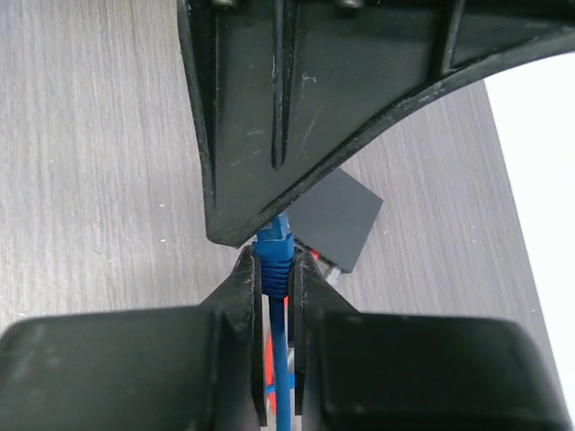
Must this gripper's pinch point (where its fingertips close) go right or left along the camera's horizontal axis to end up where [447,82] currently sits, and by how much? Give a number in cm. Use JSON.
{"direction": "right", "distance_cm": 4.0}

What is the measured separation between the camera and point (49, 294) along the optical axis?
29.5 centimetres

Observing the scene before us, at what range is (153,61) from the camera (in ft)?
1.214

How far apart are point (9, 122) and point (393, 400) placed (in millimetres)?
392

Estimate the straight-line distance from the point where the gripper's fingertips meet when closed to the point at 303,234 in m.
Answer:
0.220

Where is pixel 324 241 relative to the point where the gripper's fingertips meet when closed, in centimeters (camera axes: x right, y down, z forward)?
(4.1, 1.0, 22.7)

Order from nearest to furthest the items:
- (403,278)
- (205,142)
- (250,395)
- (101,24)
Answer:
(250,395)
(205,142)
(101,24)
(403,278)

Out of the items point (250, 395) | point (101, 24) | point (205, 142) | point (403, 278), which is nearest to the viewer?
point (250, 395)

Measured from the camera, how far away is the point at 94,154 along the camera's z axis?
13.00 inches

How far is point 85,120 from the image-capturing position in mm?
333

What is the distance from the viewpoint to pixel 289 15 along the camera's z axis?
0.275 feet

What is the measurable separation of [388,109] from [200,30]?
0.051 metres

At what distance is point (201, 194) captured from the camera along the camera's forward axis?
362 mm

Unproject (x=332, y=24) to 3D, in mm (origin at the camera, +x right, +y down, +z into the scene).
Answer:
(11, -47, 86)

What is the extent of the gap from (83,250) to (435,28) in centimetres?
32.5

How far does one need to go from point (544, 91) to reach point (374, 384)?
65.6 cm

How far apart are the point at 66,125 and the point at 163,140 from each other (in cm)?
8.7

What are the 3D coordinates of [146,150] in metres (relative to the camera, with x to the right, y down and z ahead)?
(-0.142, -0.064, 0.349)

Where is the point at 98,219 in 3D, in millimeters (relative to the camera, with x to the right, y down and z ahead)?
(-175, 4, 320)

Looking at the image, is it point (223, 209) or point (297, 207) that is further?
point (297, 207)

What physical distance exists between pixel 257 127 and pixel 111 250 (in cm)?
27.2

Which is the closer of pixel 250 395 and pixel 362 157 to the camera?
pixel 250 395

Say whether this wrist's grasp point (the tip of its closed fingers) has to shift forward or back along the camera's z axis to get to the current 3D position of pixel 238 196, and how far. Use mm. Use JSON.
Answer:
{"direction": "back", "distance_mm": 37}

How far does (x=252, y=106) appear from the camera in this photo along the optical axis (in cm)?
9.9

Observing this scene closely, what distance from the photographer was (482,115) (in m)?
0.560

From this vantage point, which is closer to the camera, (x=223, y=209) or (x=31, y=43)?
(x=223, y=209)

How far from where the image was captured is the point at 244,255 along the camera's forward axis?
5.13 inches
